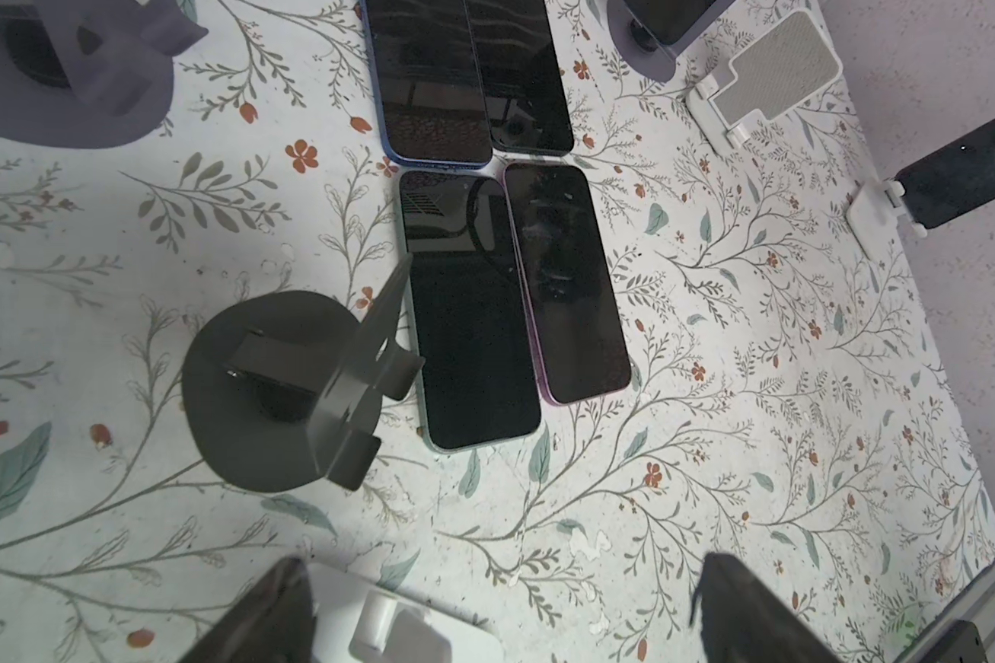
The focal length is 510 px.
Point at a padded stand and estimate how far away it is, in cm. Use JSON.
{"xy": [289, 374], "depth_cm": 19.8}
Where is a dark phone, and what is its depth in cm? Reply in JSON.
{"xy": [527, 114], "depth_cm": 35.2}
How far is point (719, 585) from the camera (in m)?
0.083
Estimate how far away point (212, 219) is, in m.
0.238
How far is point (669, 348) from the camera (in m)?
0.375
